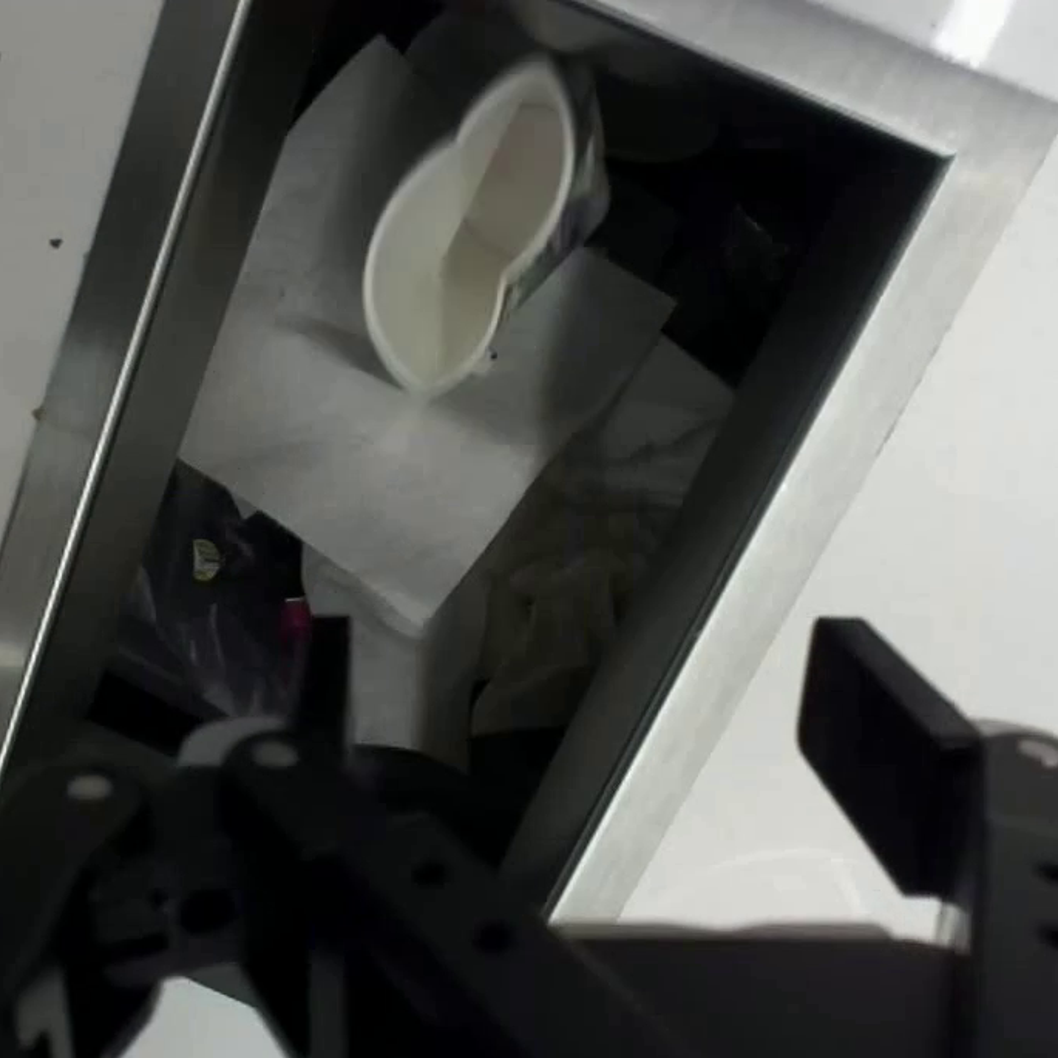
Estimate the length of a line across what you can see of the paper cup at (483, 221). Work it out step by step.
Real size: about 6.2 cm
Endpoints: (411, 165), (551, 274)
Size in pixels = sqrt((551 - 411)^2 + (274 - 165)^2) = 177 px
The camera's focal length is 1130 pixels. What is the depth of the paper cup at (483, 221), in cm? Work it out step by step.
Distance from the camera = focal length * real size / size in pixels = 1130 * 6.2 / 177 = 39.6 cm
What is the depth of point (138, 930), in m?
0.113
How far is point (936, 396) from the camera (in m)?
0.258
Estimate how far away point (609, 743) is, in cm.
30.9
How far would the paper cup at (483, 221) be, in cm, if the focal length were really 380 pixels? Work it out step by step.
Distance from the camera = focal length * real size / size in pixels = 380 * 6.2 / 177 = 13.3 cm
